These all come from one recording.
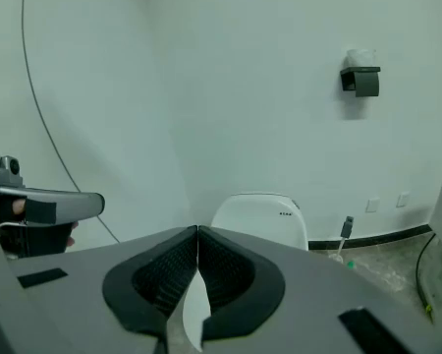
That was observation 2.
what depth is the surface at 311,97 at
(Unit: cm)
Approx. 63.2 cm.
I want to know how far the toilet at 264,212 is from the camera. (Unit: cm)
Approx. 60.8 cm.
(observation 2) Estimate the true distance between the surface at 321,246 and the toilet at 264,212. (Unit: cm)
Approx. 73.4 cm.
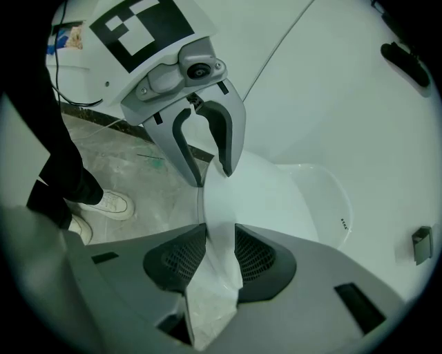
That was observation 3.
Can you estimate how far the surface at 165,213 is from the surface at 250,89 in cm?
Approx. 76.2 cm.
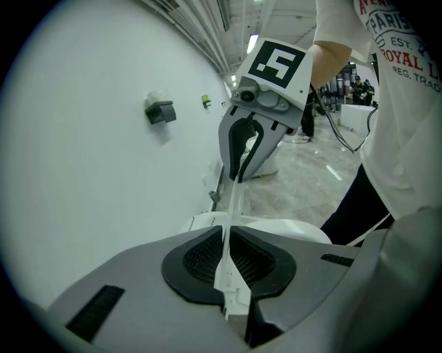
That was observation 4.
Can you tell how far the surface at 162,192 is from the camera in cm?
Approx. 55.3 cm.
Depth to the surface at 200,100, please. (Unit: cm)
Approx. 127.3 cm.
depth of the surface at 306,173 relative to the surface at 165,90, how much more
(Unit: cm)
Approx. 48.2 cm.
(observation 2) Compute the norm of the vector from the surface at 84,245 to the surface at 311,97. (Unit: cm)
Approx. 118.8 cm.
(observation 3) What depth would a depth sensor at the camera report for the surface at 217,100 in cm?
Approx. 9.3 cm.
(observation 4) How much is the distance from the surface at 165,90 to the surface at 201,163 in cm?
Approx. 75.3 cm.
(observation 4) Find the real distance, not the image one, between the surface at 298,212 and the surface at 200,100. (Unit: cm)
Approx. 178.2 cm.
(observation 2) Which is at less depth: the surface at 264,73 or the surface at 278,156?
The surface at 264,73.
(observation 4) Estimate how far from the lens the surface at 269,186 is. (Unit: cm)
Approx. 119.2 cm.
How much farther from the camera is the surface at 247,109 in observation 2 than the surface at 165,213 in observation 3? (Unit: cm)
28.4 cm.
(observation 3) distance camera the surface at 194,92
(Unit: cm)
Approx. 8.5 cm.
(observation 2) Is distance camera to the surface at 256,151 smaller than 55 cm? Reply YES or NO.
NO.
